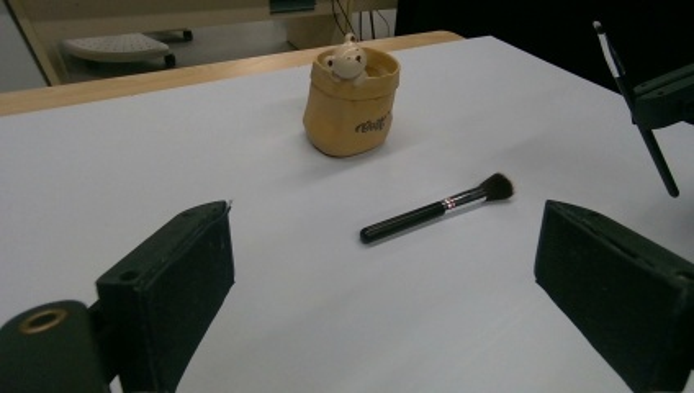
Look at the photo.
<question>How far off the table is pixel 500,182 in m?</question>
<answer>roughly 0.015 m</answer>
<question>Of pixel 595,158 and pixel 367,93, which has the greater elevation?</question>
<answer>pixel 367,93</answer>
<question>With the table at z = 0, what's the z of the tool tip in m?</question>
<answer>roughly 0.118 m</answer>
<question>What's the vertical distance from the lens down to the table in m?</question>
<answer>roughly 0.200 m</answer>
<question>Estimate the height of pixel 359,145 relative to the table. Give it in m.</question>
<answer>roughly 0.016 m</answer>
